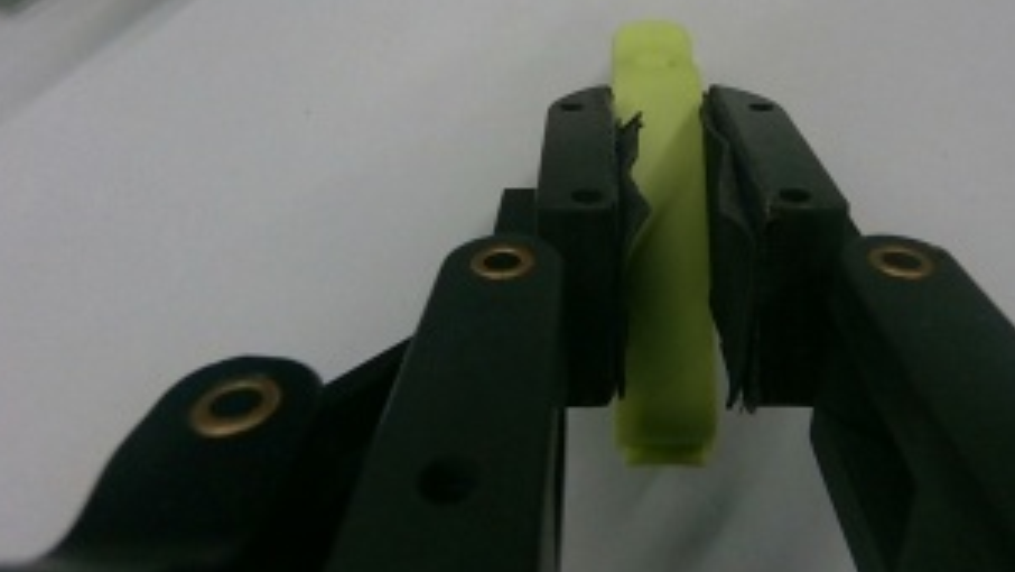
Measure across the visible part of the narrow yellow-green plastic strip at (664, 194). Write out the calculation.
True size ≈ 6.9 cm
Endpoints: (661, 21), (669, 462)
Size in the image = √((669 − 661)² + (462 − 21)²) = 441 px
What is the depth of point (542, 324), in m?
0.066
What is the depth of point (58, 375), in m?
0.111
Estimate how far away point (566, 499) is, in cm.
10.1
